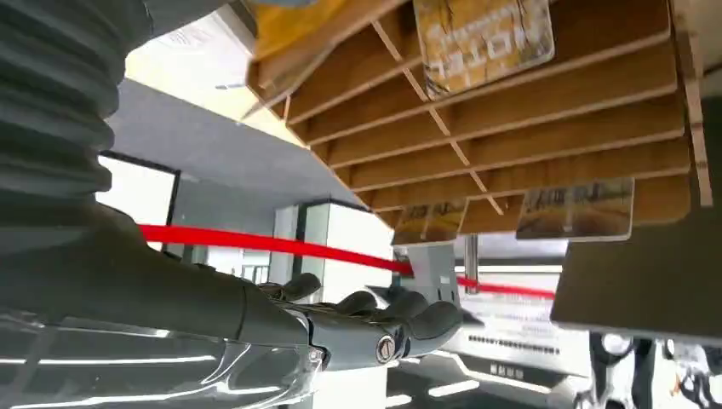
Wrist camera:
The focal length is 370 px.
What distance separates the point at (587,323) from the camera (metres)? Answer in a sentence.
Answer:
It's roughly 0.22 m from the lens.
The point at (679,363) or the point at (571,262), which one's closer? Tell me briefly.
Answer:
The point at (571,262), I think.
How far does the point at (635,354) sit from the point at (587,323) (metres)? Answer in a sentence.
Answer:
My estimate is 1.85 m.
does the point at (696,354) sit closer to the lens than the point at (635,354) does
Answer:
nope
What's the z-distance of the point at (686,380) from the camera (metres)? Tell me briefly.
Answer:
Somewhere near 3.35 m.
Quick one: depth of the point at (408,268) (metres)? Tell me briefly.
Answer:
Approximately 1.59 m.
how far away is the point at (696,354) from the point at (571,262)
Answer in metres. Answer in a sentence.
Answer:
That's roughly 4.30 m.
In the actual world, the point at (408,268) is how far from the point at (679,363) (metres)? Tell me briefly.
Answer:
About 3.44 m apart.
